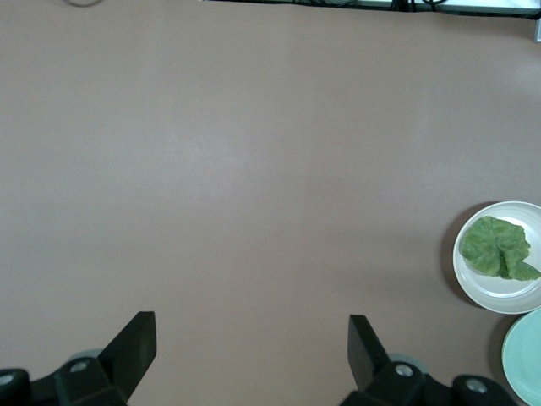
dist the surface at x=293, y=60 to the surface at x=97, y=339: 67.0 cm
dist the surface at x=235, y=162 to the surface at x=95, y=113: 29.6 cm
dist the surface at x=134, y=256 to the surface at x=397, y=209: 51.3 cm
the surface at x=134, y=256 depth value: 64.4 cm
